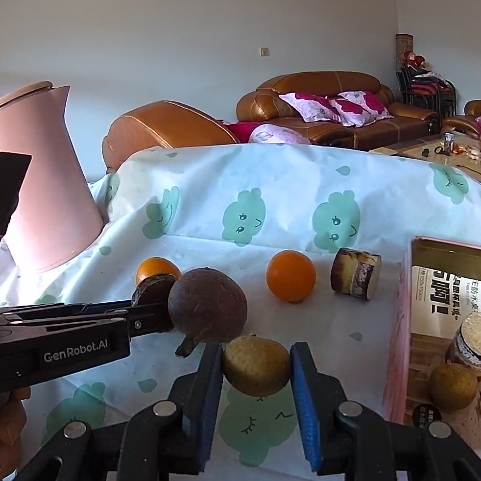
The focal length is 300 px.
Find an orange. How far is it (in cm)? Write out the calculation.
Location: (289, 271)
Edges: (283, 300), (298, 252)
Size in pixels = √((298 - 283)² + (300 - 252)²) = 50 px
Real size ≈ 3.6 cm
Distance = focal length × real size / size in pixels = 300 × 3.6 / 50 = 21.6 cm
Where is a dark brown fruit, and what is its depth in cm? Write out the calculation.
Location: (207, 306)
Edges: (170, 316), (246, 302)
Size in pixels = √((246 - 170)² + (316 - 302)²) = 77 px
Real size ≈ 4.8 cm
Distance = focal length × real size / size in pixels = 300 × 4.8 / 77 = 18.7 cm
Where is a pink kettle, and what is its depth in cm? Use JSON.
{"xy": [55, 220], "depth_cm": 29.2}
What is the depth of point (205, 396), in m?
0.083
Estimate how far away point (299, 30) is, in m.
2.288
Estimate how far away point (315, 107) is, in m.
2.071
